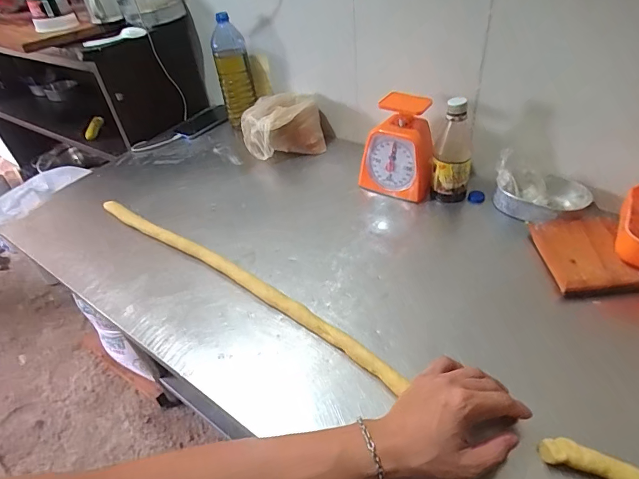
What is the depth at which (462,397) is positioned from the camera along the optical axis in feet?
1.275

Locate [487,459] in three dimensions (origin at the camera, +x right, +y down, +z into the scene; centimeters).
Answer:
(15.6, 20.4, 38.3)

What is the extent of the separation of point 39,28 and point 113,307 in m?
0.697

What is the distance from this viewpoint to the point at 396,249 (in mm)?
669

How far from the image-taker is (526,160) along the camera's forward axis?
2.281 ft

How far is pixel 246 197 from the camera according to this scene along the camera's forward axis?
815 mm

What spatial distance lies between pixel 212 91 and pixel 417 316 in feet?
2.757

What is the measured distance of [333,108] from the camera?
894 millimetres

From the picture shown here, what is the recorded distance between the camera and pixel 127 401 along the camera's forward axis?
1.327 m

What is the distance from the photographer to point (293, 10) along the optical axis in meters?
0.858

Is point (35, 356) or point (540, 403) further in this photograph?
point (35, 356)

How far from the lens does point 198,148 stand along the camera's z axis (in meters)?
0.957

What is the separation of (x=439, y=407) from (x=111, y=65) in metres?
0.890

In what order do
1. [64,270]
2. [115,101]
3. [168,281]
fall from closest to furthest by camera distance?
[168,281] < [64,270] < [115,101]

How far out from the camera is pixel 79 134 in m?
1.174

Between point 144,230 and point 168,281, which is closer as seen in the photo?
point 168,281

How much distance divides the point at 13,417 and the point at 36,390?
9.3 centimetres

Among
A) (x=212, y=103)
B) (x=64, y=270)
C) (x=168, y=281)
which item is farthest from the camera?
(x=212, y=103)

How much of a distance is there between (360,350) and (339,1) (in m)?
0.761

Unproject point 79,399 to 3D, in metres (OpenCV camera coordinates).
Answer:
(-0.788, 0.526, 1.352)

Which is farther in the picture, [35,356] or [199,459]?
[35,356]

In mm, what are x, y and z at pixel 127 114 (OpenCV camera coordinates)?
(-456, -297, 981)

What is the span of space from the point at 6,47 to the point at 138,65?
1.225 feet
